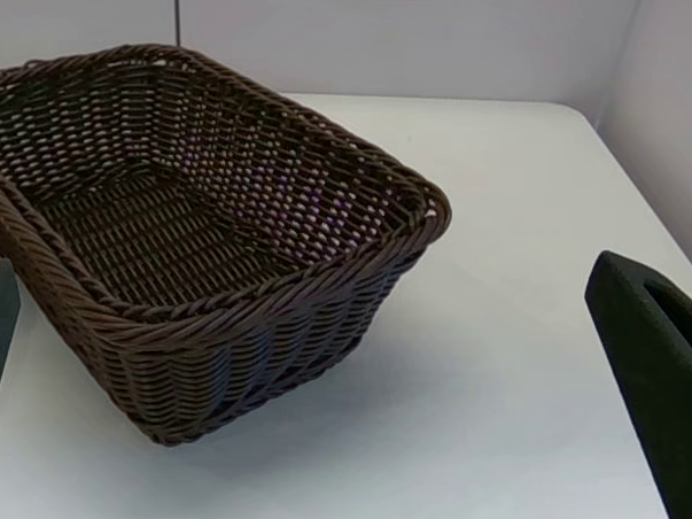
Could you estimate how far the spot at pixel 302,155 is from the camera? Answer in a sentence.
The distance from the camera to the spot at pixel 302,155 is 44.3 centimeters.
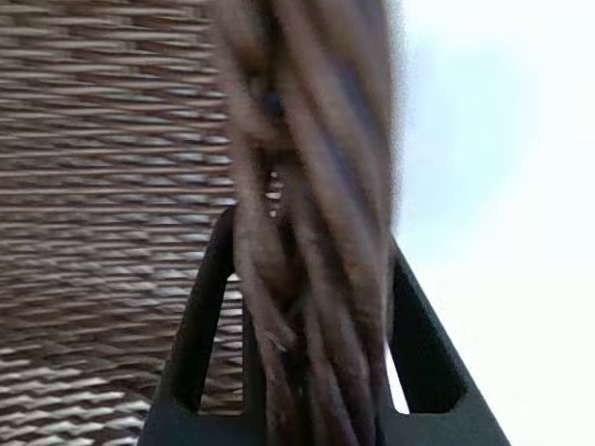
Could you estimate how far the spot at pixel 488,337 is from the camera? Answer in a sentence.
The distance from the camera to the spot at pixel 488,337 is 31.0 centimeters.
